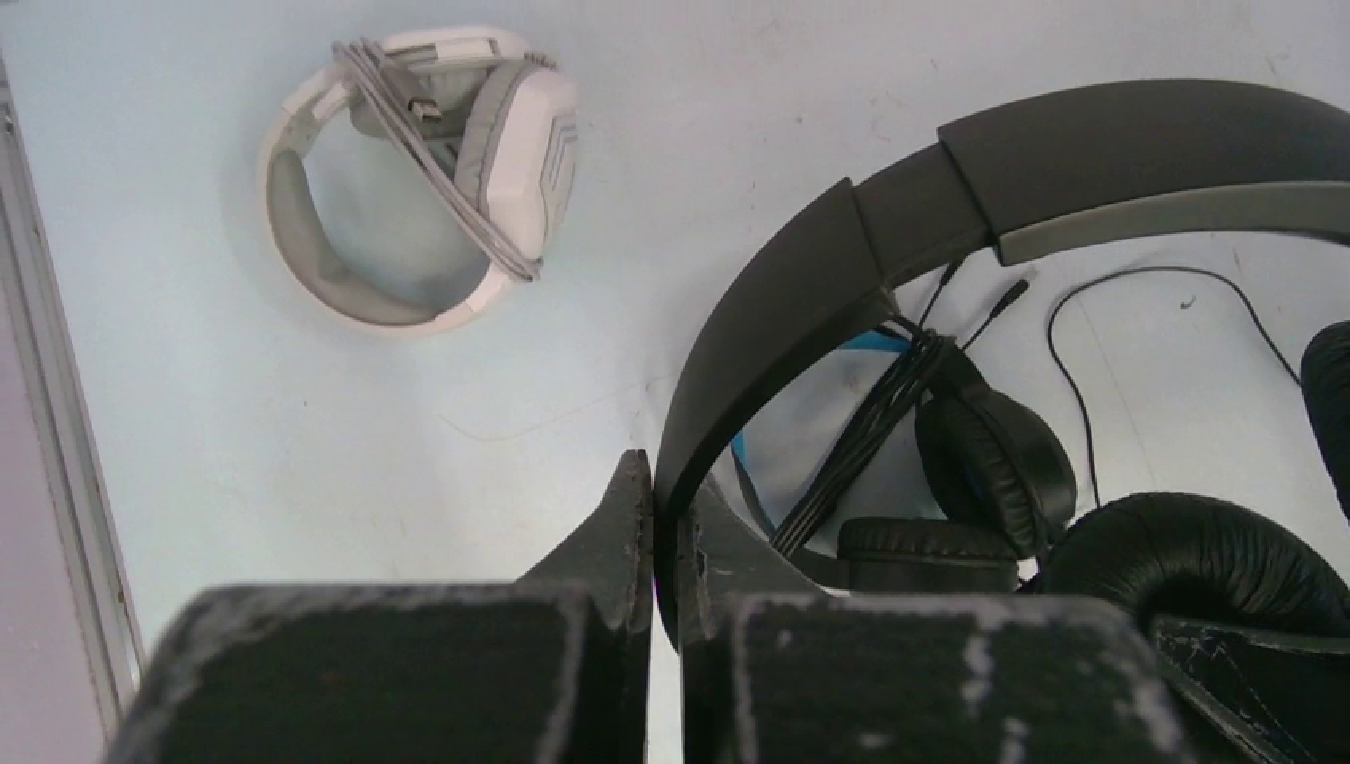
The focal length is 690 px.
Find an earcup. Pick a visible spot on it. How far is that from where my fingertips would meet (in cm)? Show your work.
Where the fingertips would meet: pixel (668, 465), depth ≈ 14.9 cm
Earcup: pixel (991, 452), depth ≈ 36.6 cm
Ahead = object depth − fingertip depth = 36.6 − 14.9 = 21.7 cm
Right of the fingertips ≈ 17.0 cm
Down from the fingertips ≈ 2.0 cm
Distance = √(ahead² + right² + down²) = √(21.7² + 17.0² + 2.0²) = 27.6 cm
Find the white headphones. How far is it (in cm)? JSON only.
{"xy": [499, 136], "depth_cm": 37.3}
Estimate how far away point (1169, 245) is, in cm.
47.1
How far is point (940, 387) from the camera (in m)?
0.411
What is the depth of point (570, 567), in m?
0.084
